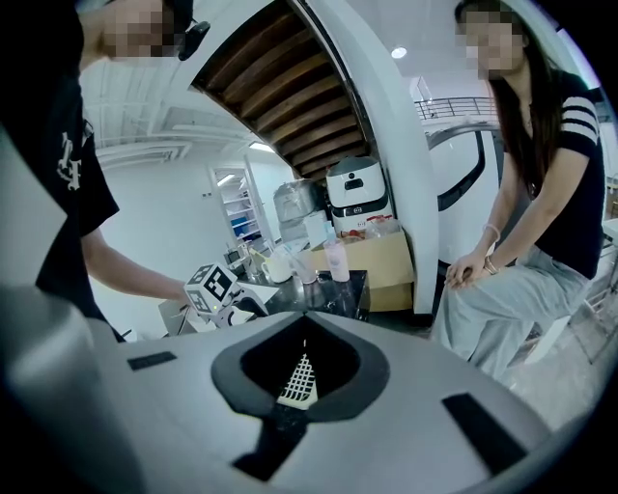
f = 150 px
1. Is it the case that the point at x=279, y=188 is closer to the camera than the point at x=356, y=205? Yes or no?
no
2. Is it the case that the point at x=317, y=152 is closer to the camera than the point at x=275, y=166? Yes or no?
yes
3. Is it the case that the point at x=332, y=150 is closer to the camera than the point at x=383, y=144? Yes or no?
no
